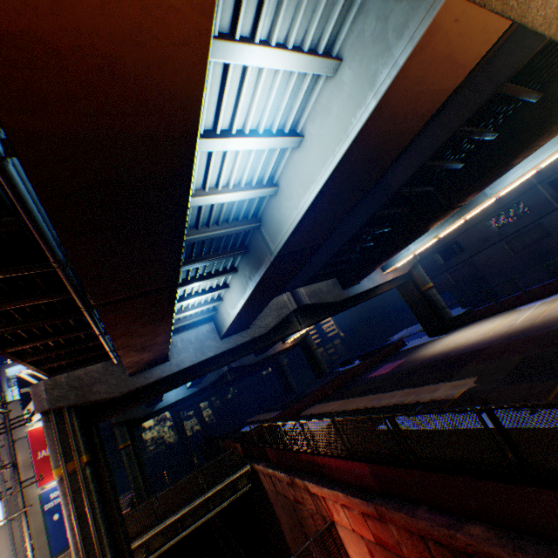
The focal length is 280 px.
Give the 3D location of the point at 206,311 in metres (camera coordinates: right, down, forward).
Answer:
(-4.38, 1.97, 16.80)

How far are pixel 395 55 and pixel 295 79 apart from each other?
6.31 ft

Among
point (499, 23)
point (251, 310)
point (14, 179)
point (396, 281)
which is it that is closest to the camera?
point (14, 179)

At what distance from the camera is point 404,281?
29.2m

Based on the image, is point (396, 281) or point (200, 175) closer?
point (200, 175)

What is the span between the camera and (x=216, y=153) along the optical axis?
6.57 m

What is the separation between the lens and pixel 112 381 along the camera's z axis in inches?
594

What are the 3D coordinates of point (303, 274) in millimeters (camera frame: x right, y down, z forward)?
(1951, -377, 21906)

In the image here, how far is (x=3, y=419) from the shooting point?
21.4m

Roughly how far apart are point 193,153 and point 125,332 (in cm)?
759

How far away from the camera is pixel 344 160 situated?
6355 mm

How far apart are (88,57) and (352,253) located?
1981cm

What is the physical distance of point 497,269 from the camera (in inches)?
1271

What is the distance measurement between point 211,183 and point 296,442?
15.8m

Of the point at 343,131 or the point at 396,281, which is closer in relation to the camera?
the point at 343,131

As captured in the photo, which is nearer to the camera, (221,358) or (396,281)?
(221,358)

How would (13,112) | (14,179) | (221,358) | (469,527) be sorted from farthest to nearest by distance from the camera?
(221,358) → (469,527) → (14,179) → (13,112)

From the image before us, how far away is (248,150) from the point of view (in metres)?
6.97

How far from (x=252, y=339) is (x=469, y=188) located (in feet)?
50.2

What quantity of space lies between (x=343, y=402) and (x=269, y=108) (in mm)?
20195

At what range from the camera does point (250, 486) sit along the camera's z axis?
20469mm

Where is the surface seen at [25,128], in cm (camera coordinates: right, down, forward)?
(-270, -160, 297)

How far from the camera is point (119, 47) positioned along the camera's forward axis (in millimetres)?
2729
